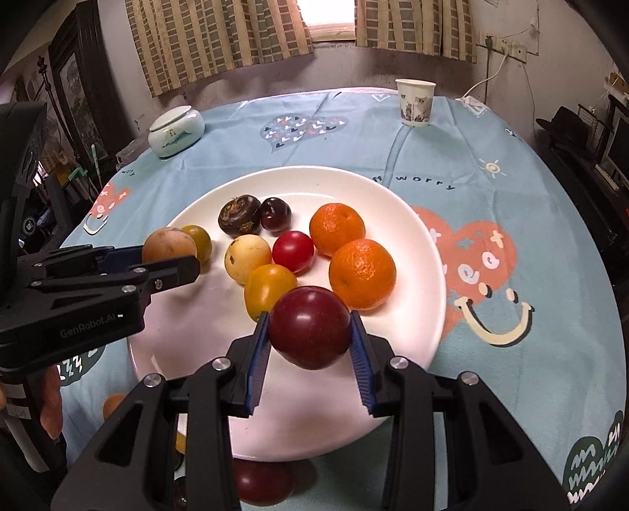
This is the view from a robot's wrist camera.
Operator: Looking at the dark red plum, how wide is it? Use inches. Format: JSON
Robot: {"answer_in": 1.5}
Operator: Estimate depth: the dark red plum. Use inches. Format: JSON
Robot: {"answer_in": 3.7}
